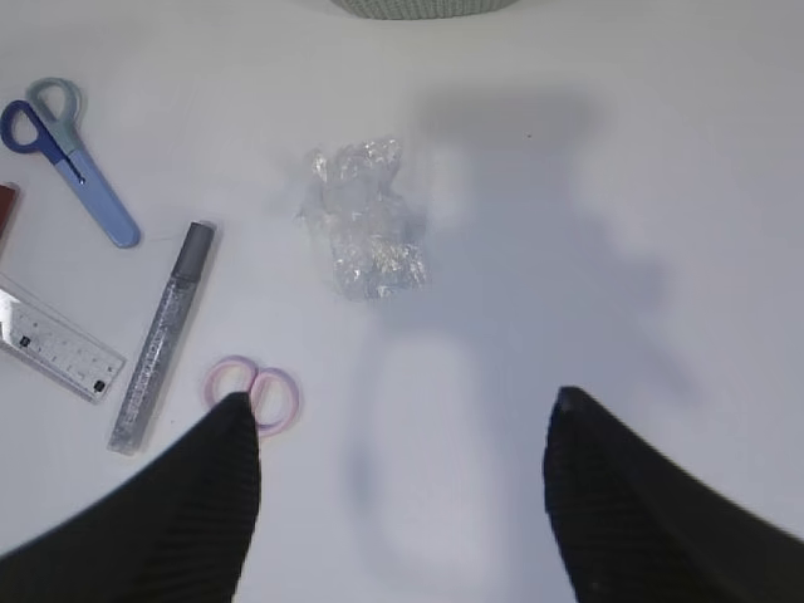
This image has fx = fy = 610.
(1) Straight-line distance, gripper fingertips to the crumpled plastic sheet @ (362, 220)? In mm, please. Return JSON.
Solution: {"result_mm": 233}
